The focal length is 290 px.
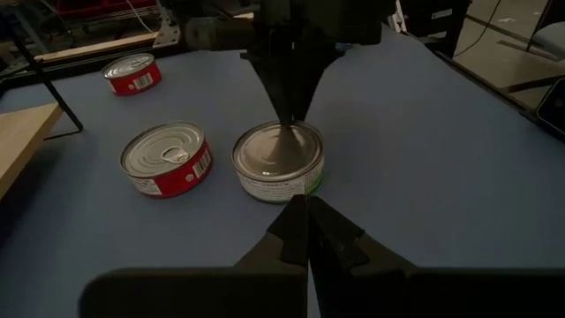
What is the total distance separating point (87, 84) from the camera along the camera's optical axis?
0.513 m

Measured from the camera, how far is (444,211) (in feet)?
0.766

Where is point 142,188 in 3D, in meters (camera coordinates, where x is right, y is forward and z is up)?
(-0.140, 0.280, -0.027)

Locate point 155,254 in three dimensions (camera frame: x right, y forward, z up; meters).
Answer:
(-0.109, 0.240, -0.079)

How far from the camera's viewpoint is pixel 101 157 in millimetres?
350

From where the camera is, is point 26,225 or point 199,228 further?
point 26,225

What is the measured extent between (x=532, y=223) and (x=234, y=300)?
0.879ft

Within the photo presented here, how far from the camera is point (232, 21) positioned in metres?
0.204

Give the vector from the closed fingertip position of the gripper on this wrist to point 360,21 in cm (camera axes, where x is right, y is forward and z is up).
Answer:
(4.2, 8.6, 11.5)

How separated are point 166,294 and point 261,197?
223 millimetres

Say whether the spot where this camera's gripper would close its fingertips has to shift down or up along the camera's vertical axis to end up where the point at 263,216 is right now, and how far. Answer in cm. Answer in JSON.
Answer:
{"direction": "down", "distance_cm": 3.0}

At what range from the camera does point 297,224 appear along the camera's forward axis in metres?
0.079

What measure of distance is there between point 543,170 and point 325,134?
20.1 centimetres

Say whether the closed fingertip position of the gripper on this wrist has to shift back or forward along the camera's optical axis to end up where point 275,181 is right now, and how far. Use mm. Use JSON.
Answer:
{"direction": "forward", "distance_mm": 131}

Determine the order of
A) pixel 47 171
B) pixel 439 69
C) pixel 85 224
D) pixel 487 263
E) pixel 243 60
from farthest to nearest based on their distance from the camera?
pixel 243 60 → pixel 439 69 → pixel 47 171 → pixel 85 224 → pixel 487 263

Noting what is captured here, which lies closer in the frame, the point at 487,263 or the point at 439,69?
the point at 487,263

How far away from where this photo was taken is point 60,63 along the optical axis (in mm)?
561

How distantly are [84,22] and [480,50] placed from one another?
369.0cm

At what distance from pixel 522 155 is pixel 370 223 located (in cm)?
16.6

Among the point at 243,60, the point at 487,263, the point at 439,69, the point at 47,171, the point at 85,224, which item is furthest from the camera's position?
the point at 243,60

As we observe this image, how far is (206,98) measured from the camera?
421mm

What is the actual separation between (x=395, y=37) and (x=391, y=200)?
1.161ft

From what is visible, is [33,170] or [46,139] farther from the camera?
[46,139]

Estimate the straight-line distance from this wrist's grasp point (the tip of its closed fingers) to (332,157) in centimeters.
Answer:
19.2

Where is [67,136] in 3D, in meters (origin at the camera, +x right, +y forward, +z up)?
(-0.303, 0.395, 0.035)

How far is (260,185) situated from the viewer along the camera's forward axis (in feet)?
0.808

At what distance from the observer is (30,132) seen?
312mm
